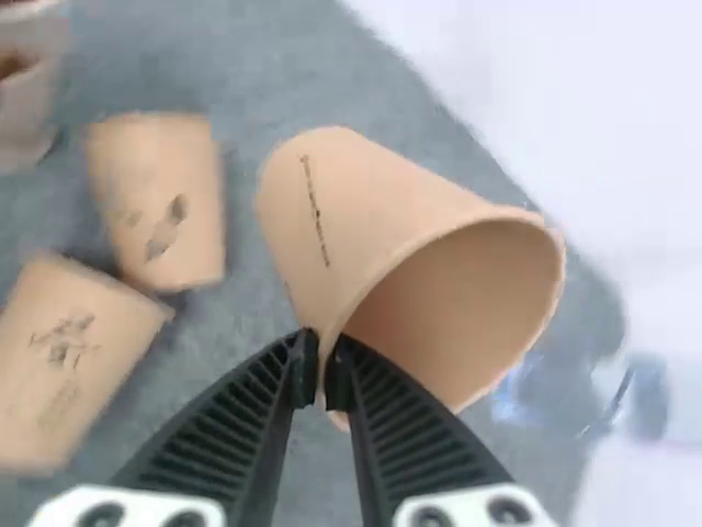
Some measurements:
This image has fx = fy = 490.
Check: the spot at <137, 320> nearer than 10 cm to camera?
Nope
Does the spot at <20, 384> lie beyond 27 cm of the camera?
Nope
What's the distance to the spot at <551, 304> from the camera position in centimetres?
16.3
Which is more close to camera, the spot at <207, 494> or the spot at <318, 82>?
spot at <207, 494>
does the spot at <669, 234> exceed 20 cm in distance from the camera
Yep
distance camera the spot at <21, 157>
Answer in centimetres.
26.4
